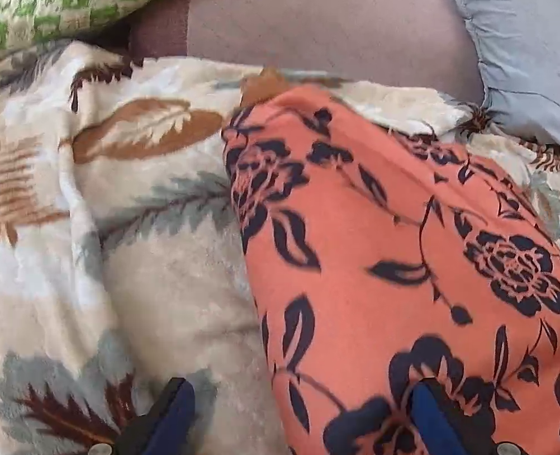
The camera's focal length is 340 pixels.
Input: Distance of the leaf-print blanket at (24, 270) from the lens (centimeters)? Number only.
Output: 17.8
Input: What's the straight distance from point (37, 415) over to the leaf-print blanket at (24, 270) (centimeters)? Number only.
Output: 9.7
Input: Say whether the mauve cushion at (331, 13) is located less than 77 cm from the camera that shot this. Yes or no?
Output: Yes
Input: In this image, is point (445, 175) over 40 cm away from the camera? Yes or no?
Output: No
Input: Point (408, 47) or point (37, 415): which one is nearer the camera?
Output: point (37, 415)
